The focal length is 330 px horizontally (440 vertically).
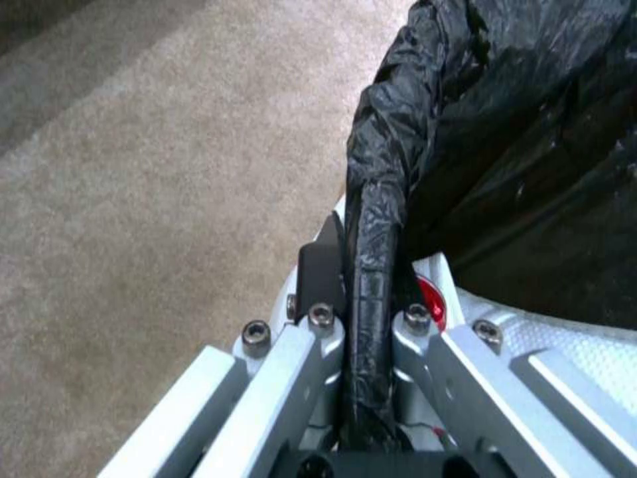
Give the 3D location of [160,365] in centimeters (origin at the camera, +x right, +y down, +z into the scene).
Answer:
(-18.2, 11.1, 37.5)

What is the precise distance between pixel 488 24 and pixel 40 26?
671 mm

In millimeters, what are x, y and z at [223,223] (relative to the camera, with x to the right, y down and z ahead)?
(-133, -15, 458)

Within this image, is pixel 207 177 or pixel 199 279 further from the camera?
pixel 207 177

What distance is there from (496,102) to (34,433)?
456mm

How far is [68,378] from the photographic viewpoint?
1.151 ft

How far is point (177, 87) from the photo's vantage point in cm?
53.2

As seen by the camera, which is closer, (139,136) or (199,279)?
(199,279)

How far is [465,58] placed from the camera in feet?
0.46

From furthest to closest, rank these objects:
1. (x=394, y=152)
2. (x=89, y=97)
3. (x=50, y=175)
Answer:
(x=89, y=97), (x=50, y=175), (x=394, y=152)

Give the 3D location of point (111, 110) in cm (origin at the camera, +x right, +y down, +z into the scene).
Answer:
(-31.4, -14.5, 49.1)

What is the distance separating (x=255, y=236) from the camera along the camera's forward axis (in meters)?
0.46

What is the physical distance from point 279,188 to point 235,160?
7.6cm

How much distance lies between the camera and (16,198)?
1.350ft

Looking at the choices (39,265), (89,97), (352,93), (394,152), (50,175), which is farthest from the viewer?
(352,93)

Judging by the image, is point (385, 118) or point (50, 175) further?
point (50, 175)

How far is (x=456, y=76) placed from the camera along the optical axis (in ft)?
0.46

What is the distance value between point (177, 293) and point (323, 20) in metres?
0.51

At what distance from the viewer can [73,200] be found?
0.43m

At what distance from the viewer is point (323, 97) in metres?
0.59

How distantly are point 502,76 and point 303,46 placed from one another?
542 millimetres

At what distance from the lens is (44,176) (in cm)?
43.0

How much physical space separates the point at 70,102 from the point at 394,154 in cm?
55.5
